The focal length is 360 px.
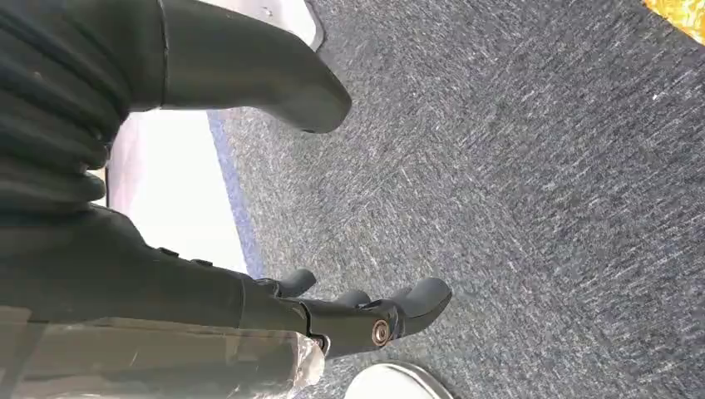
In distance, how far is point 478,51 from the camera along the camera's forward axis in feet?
2.314

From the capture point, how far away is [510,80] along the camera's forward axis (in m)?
0.656

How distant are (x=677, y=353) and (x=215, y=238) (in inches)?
58.00

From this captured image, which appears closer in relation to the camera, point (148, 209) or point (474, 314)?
point (474, 314)

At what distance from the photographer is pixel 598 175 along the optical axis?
21.51 inches

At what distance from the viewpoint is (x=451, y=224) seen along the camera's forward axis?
0.725 metres

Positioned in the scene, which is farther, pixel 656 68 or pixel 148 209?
pixel 148 209

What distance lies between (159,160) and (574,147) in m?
2.209

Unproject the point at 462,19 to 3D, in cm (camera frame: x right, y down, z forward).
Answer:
(22.6, -37.6, 73.6)

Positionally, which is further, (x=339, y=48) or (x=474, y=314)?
(x=339, y=48)

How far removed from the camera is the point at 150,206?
2239 millimetres

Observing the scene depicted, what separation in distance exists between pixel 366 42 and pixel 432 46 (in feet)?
0.721

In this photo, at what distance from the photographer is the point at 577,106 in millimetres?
573

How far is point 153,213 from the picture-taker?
2.194 meters

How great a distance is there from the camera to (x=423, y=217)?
775 millimetres

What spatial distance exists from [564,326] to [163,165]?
2.158 meters

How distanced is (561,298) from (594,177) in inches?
7.78

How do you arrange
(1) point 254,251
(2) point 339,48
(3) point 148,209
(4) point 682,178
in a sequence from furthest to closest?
(3) point 148,209 → (1) point 254,251 → (2) point 339,48 → (4) point 682,178

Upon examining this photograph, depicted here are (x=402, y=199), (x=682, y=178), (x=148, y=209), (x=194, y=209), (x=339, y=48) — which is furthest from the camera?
(x=148, y=209)

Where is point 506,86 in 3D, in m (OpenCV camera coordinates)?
(0.283, -0.213, 0.661)

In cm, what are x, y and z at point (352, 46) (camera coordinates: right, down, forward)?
(-0.3, -42.5, 97.7)

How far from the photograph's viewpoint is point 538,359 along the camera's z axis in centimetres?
59.0

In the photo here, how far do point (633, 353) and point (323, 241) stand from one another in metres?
0.709
